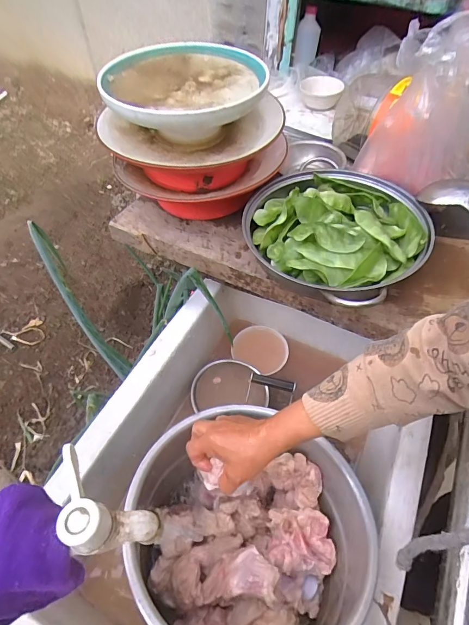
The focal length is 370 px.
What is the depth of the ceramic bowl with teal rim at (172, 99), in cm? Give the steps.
Edge pixels: (97, 83), (269, 83)
Actual span ≈ 26.3 cm
Apparent span = 269 - 97 = 172 px
Depth = focal length * actual span / apparent span = 370 * 26.3 / 172 = 56.6 cm
